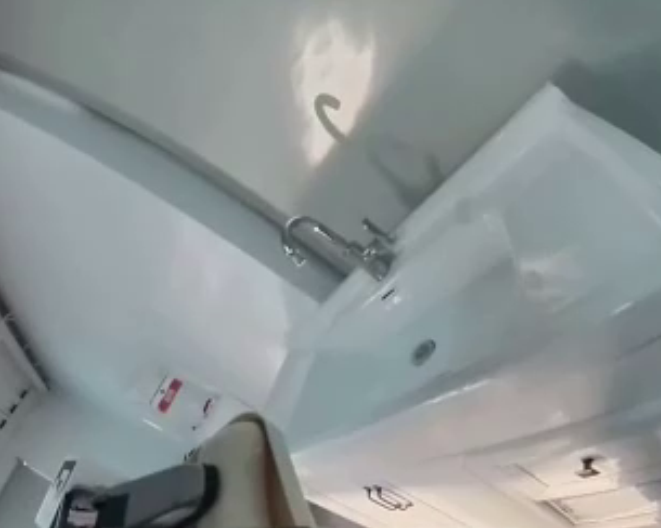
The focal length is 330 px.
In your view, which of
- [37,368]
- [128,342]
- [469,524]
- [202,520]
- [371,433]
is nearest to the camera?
[202,520]

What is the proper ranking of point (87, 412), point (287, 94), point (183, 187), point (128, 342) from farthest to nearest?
1. point (87, 412)
2. point (128, 342)
3. point (183, 187)
4. point (287, 94)

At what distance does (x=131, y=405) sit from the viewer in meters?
2.56

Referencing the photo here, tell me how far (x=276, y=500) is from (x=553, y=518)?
699 millimetres

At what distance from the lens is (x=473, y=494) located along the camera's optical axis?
19.04 inches

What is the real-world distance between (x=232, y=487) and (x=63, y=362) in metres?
3.44

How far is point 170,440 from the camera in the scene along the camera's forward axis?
3.10 m

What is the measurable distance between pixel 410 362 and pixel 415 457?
276 mm

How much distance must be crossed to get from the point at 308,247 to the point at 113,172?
64.9 cm

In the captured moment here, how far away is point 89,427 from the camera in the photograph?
10.395ft

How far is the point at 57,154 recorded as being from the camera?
0.90 metres

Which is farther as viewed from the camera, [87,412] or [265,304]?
[87,412]

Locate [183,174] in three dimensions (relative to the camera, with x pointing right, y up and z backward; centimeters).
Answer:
(-45.3, 30.4, -100.8)

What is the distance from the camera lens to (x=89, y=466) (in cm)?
16.3

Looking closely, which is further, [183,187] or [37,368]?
[37,368]

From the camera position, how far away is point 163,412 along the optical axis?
57.08 inches

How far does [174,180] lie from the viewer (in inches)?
38.47

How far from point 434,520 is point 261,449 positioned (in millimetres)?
782

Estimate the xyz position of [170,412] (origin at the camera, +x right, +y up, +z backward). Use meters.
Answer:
(-0.850, -0.750, -1.467)

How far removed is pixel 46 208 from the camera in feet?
3.57

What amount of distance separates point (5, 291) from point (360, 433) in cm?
283.8

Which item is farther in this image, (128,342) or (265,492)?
(128,342)

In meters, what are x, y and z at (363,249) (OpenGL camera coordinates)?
(0.075, 0.033, -0.783)
